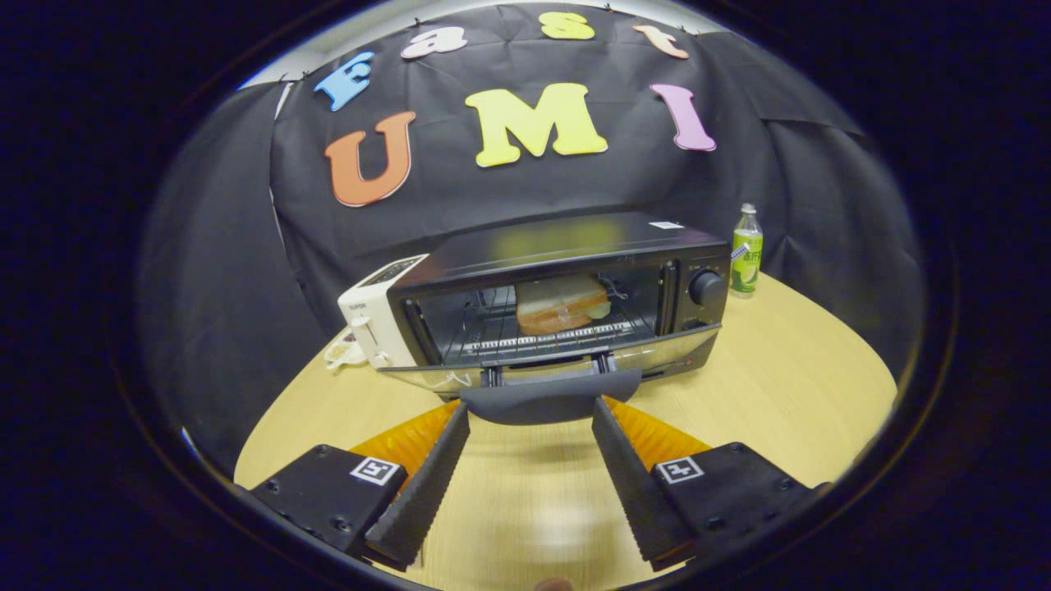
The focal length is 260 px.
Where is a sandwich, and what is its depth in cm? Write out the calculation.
Pixel: (562, 304)
Opposite edges: (517, 312), (606, 296)
Size in the image = √((606 - 517)² + (312 - 296)²) = 90 px
Real size ≈ 11.5 cm
Distance = focal length × real size / size in the image = 260 × 11.5 / 90 = 33.2 cm
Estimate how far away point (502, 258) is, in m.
0.241
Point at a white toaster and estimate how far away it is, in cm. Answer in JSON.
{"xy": [374, 315], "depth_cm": 32.1}
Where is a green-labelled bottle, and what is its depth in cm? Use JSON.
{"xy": [750, 256], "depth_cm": 33.9}
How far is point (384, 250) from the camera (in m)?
0.615
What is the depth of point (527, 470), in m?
0.205
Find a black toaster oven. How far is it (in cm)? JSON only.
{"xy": [575, 245], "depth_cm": 24.2}
